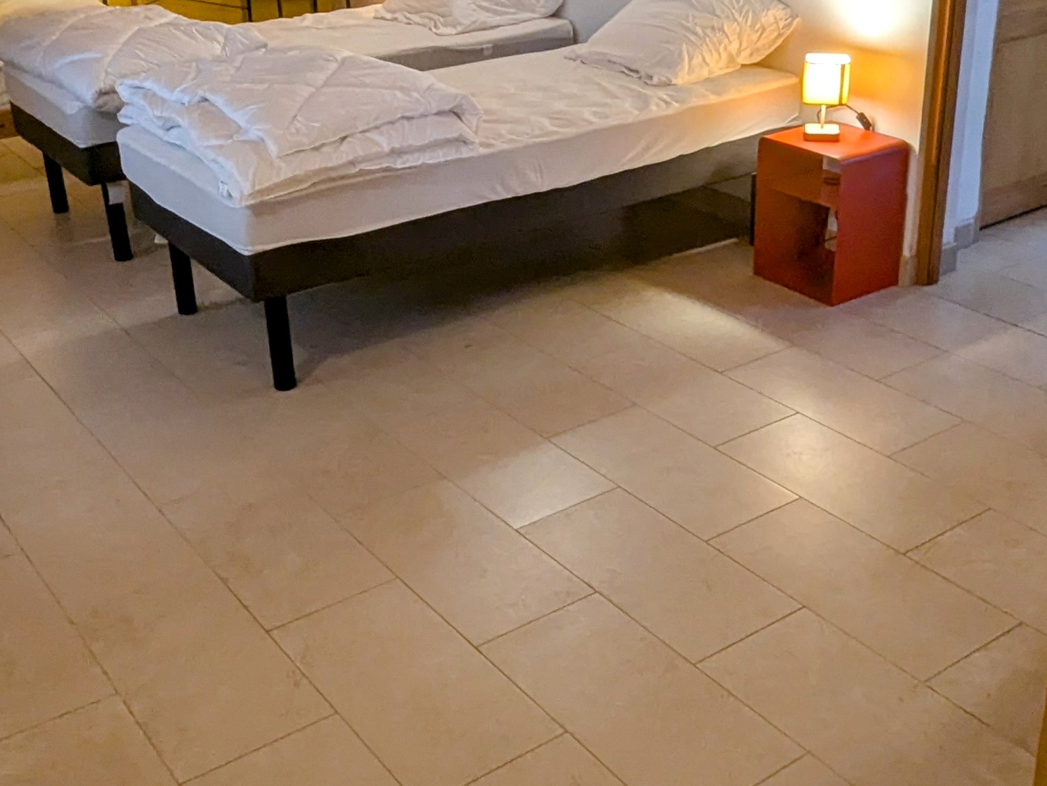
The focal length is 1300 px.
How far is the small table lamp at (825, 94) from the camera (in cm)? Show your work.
Opposite edges: (827, 52), (821, 137)
Physical span ≈ 26.4 cm
Apparent span = √((827 − 821)² + (137 − 52)²) = 85 px
Depth = focal length × physical span ÷ apparent span = 1300 × 26.4 ÷ 85 = 403.8 cm
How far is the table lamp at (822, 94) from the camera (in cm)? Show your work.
Opposite edges: (827, 52), (821, 137)
Physical span ≈ 26.3 cm
Apparent span = √((827 − 821)² + (137 − 52)²) = 85 px
Depth = focal length × physical span ÷ apparent span = 1300 × 26.3 ÷ 85 = 402.2 cm
